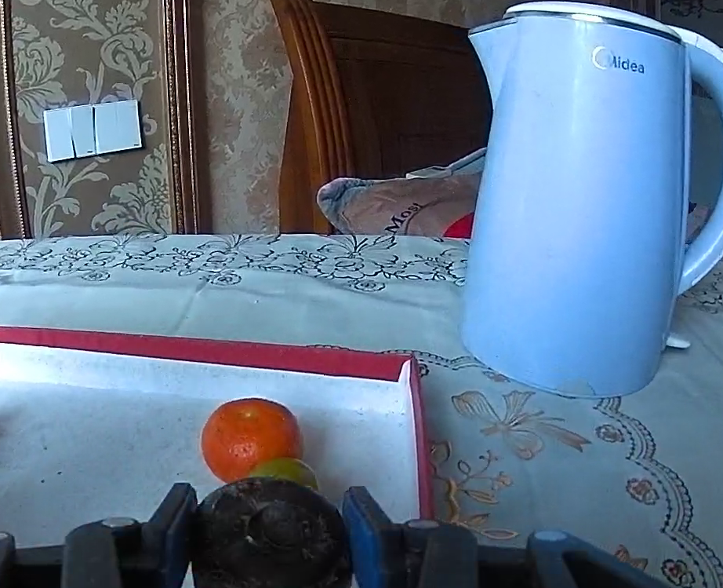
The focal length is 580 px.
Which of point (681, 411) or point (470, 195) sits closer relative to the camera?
point (681, 411)

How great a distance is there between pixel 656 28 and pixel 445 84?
4.135 feet

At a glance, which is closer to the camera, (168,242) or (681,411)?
(681,411)

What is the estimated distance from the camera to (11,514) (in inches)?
8.35

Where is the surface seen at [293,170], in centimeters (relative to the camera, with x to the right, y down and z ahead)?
(-14.1, -26.6, 123.7)

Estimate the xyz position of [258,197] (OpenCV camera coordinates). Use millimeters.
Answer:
(-223, -214, 1266)

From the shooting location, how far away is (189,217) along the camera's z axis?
1.104m

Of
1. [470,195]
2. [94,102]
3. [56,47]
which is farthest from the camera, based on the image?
[470,195]

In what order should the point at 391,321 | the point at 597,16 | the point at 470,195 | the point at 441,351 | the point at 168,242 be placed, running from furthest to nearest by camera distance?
the point at 470,195 > the point at 168,242 > the point at 391,321 > the point at 441,351 > the point at 597,16

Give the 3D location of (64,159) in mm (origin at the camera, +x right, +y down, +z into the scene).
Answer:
(-492, -240, 885)

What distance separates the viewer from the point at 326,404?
12.08 inches

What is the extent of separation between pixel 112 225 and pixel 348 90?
22.76 inches

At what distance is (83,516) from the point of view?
217 millimetres

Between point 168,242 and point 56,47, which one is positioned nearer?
point 168,242

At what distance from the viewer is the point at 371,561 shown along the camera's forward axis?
3.88 inches

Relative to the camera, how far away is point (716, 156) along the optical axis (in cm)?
291.3

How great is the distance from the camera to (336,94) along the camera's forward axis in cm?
119.3

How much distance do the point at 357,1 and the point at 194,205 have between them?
0.680 m

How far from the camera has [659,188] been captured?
1.038 feet

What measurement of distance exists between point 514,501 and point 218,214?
105.2cm

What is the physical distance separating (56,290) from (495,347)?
1.161 feet

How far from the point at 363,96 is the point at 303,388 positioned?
1.070 metres

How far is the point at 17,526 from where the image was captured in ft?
0.673
